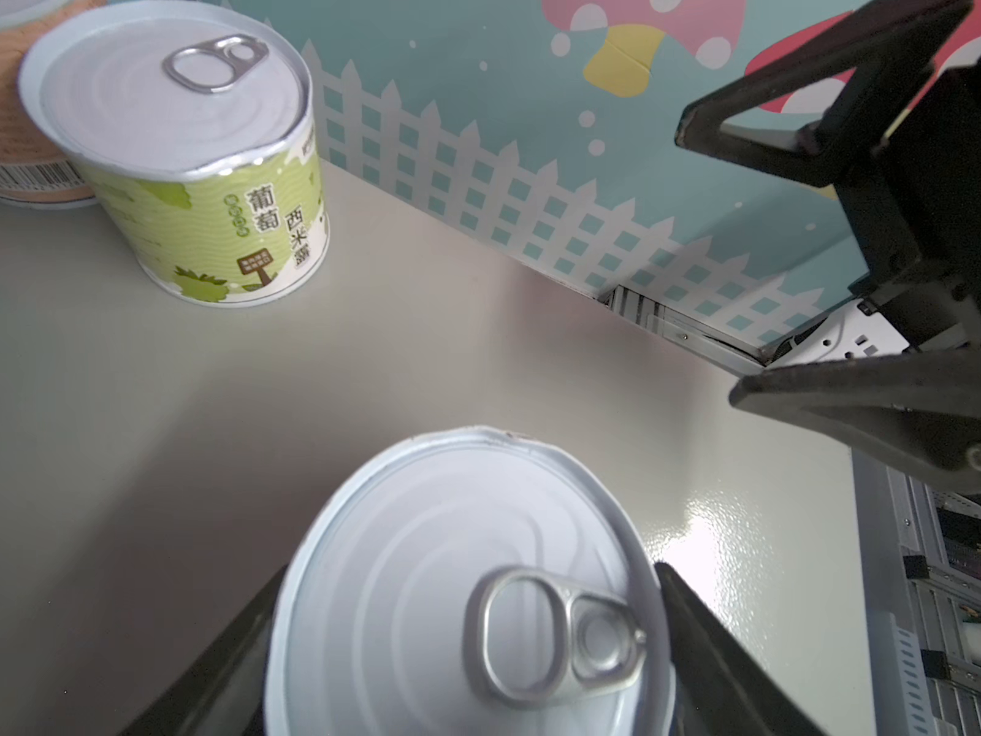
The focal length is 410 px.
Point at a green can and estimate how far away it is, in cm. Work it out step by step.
Pixel: (167, 90)
Edges: (106, 209), (303, 63)
Span in pixels = √((303 − 106)² + (209 − 63)²) = 245 px
Actual span ≈ 7.6 cm
Distance = focal length × actual span / span in pixels = 410 × 7.6 / 245 = 12.7 cm
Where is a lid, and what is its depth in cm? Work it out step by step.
Pixel: (469, 611)
Edges: (284, 581), (656, 581)
Span in pixels = 656 − 284 = 372 px
Actual span ≈ 7.0 cm
Distance = focal length × actual span / span in pixels = 410 × 7.0 / 372 = 7.7 cm
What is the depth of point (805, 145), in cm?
16.7
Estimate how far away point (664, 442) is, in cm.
18.3
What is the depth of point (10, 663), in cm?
10.7
